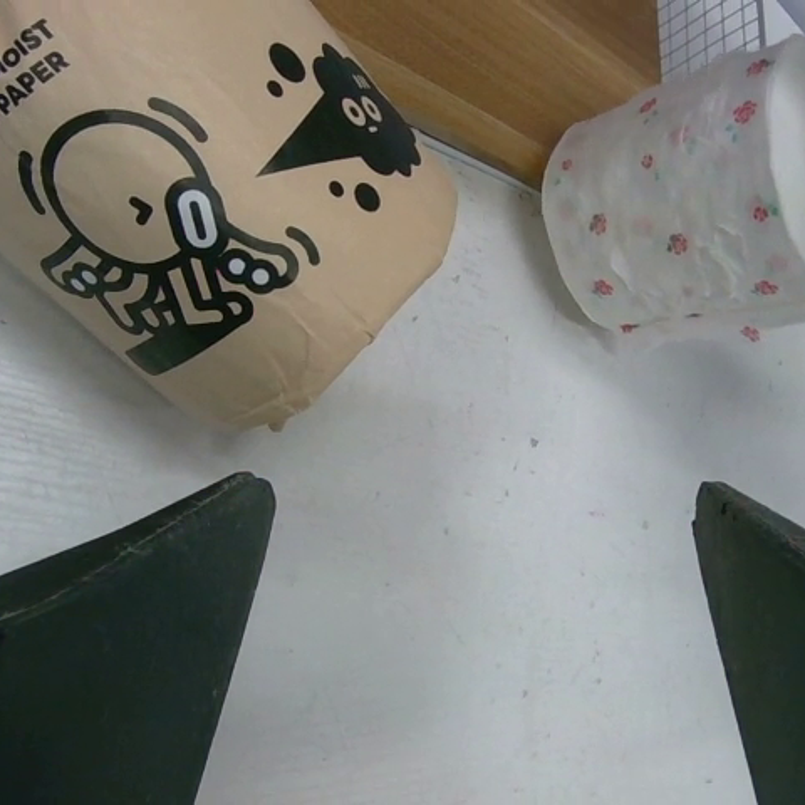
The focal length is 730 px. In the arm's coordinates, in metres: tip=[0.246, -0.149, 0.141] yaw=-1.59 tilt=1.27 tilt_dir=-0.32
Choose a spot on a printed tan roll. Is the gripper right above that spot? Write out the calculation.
Printed tan roll: at (165, 143)
Spot straight below the gripper: (212, 534)
Gap right in the picture ≈ -0.058 m
Gap up in the picture ≈ 0.074 m
Picture right, in the arm's axes = (cos(yaw), sin(yaw)) = (cos(-1.59), sin(-1.59)) = (-0.019, -1.000)
Picture up, in the arm's axes = (-sin(yaw), cos(yaw)) = (1.000, -0.019)
Move = gap right * picture right + gap up * picture up = -0.058 * (-0.019, -1.000) + 0.074 * (1.000, -0.019) = (0.075, 0.057) m
Goal = tip + move = (0.246, -0.149) + (0.075, 0.057) = (0.321, -0.092) m
Distance to move = sqrt(0.075^2 + 0.057^2) = 0.094 m
Lined up (within 0.02 m)? 0.094 >= 0.02, so no
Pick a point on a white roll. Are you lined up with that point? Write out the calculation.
White roll: at (693, 233)
Spot straight below the gripper: (212, 534)
Gap right in the picture ≈ 0.146 m
Gap up in the picture ≈ 0.128 m
Picture right, in the arm's axes = (cos(yaw), sin(yaw)) = (cos(-1.59), sin(-1.59)) = (-0.019, -1.000)
Picture up, in the arm's axes = (-sin(yaw), cos(yaw)) = (1.000, -0.019)
Move = gap right * picture right + gap up * picture up = 0.146 * (-0.019, -1.000) + 0.128 * (1.000, -0.019) = (0.125, -0.148) m
Goal = tip + move = (0.246, -0.149) + (0.125, -0.148) = (0.371, -0.297) m
Distance to move = sqrt(0.125^2 + (-0.148)^2) = 0.194 m
Lined up (within 0.02 m)? 0.194 >= 0.02, so no
